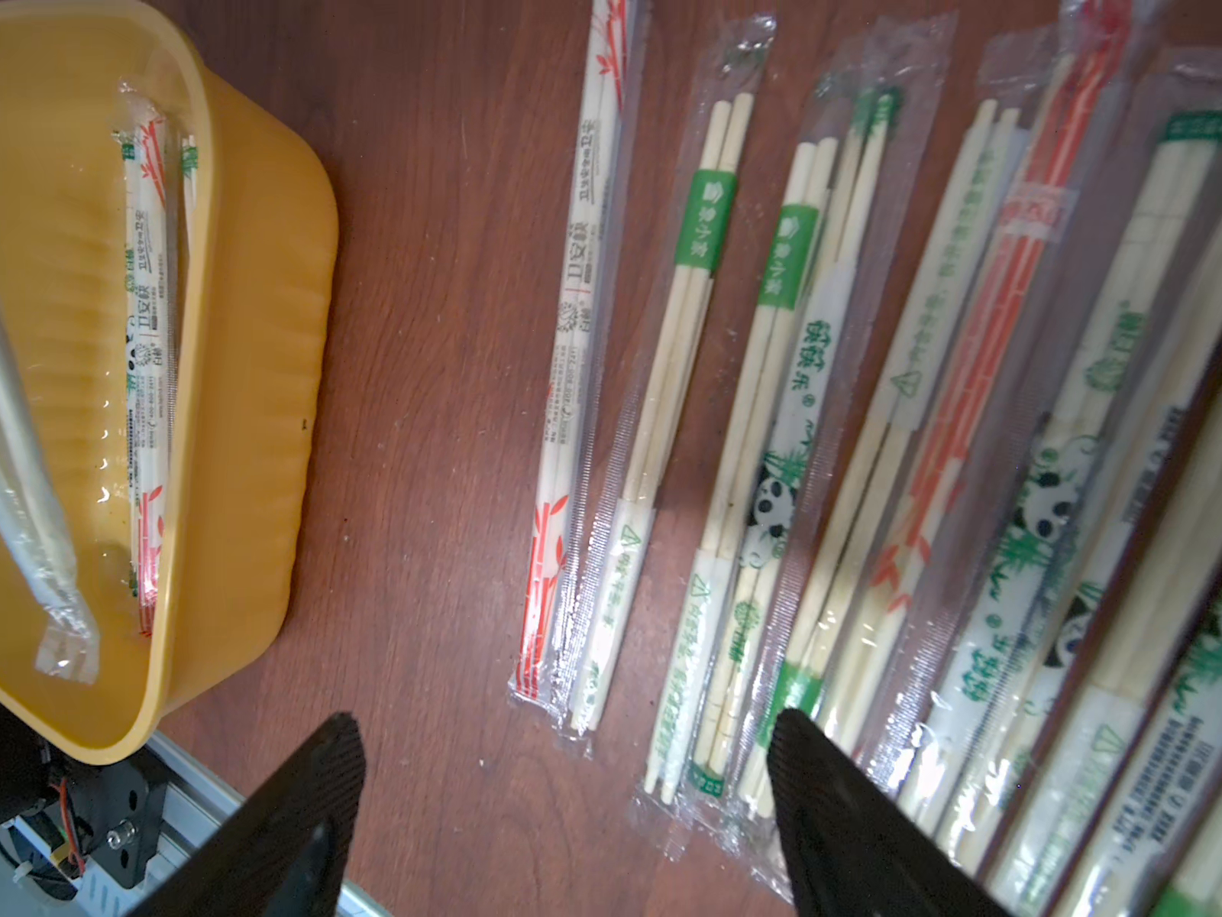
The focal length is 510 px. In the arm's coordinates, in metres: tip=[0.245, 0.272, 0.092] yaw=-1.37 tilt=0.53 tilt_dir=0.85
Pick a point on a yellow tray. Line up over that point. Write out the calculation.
Yellow tray: pixel (36, 65)
Going straight down, the gripper lands at: (659, 604)
Error right in the image ≈ -0.237 m
Error up in the image ≈ 0.184 m
Image right, in the arm's axes = (cos(yaw), sin(yaw)) = (cos(-1.37), sin(-1.37)) = (0.199, -0.980)
Image up, in the arm's axes = (-sin(yaw), cos(yaw)) = (0.980, 0.199)
Move = error right · image right + error up · image up = -0.237 · (0.199, -0.980) + 0.184 · (0.980, 0.199) = (0.133, 0.269) m
Target = tip + move = (0.245, 0.272) + (0.133, 0.269) = (0.378, 0.541) m
Distance to move = √(0.133² + 0.269²) = 0.300 m
Lined up before the move (within 0.02 m)? 0.300 ≥ 0.02, so no
